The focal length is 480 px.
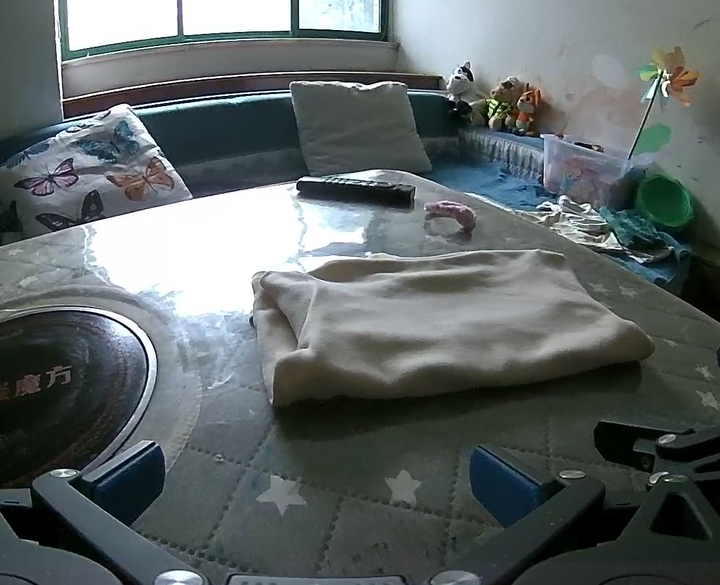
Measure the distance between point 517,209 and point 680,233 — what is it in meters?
0.70

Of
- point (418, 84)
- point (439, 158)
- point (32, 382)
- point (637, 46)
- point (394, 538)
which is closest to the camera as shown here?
point (394, 538)

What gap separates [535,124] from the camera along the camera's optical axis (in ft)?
7.21

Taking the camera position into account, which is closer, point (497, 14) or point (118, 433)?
point (118, 433)

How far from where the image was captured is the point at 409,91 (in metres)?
2.28

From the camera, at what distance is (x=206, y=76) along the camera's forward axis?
2.39 metres

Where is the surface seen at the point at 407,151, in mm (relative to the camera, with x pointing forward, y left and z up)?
(2147, -228, 653)

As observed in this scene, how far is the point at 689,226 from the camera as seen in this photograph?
5.195ft

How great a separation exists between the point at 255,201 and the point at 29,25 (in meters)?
1.68

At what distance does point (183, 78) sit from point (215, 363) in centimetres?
252.0

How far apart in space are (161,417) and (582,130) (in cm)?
222.9

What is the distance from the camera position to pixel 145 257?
465 millimetres

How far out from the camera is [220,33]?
2448 mm

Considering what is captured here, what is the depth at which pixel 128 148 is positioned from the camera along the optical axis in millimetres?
1504

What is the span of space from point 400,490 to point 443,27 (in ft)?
9.50

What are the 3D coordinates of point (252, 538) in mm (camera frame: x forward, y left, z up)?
(193, 48, -112)

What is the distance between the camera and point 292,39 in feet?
8.42

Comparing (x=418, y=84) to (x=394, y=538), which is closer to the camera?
(x=394, y=538)

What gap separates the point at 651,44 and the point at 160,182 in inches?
79.18

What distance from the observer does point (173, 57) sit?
7.376 feet

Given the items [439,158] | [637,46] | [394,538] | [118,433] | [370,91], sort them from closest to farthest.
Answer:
[394,538], [118,433], [637,46], [370,91], [439,158]

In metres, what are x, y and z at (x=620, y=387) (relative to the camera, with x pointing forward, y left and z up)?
(0.304, -0.190, -0.064)

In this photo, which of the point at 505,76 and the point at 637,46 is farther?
the point at 505,76
